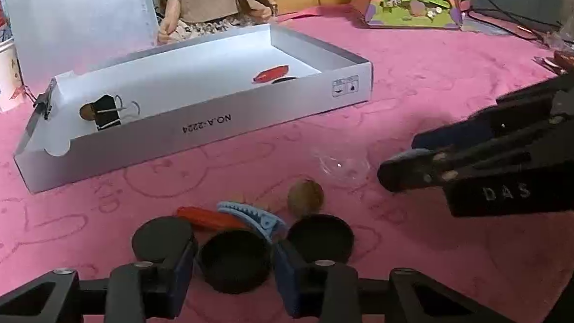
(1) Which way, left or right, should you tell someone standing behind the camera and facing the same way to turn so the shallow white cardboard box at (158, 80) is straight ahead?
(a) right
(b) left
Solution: b
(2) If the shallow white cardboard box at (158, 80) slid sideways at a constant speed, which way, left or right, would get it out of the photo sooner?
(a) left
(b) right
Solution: a
